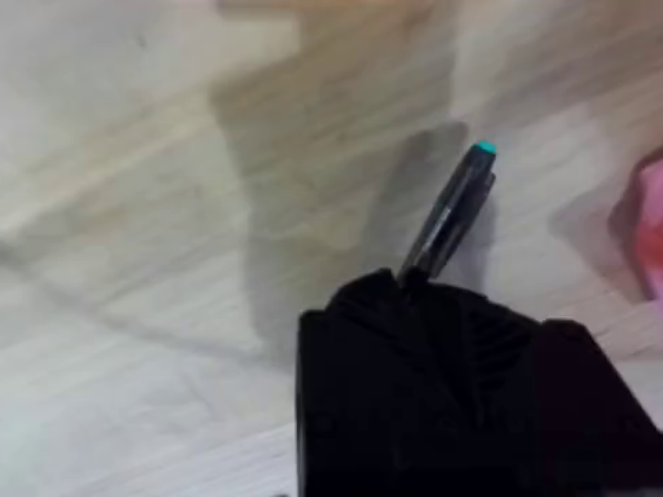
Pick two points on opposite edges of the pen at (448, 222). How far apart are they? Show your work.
True size ~ 5.2 cm
Edge pixels: (423, 270), (491, 143)
Size in pixels = sqrt((491 - 423)**2 + (270 - 143)**2) = 144 px
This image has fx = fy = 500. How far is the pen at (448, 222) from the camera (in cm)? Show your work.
Distance from the camera = focal length * true size / size in pixels = 500 * 5.2 / 144 = 18.1 cm
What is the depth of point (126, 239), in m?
0.220
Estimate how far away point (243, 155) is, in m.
0.206
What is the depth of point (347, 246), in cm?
22.7
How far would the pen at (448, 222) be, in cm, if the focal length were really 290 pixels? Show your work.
Distance from the camera = focal length * true size / size in pixels = 290 * 5.2 / 144 = 10.5 cm
